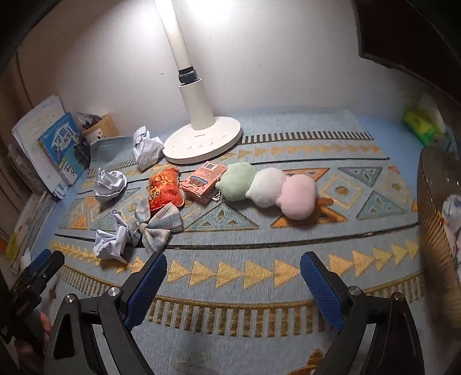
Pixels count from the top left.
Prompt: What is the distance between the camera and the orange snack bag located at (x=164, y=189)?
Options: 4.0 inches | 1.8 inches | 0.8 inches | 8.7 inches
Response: 8.7 inches

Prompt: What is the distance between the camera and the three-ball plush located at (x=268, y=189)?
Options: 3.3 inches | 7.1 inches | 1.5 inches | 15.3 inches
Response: 7.1 inches

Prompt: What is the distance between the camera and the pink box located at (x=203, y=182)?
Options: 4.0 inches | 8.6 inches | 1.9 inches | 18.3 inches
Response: 8.6 inches

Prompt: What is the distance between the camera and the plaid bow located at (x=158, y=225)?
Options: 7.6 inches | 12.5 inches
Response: 7.6 inches

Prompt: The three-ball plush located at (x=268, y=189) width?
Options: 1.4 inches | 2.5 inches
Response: 1.4 inches

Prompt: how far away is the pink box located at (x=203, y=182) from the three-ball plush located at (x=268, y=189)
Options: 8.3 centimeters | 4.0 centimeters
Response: 8.3 centimeters

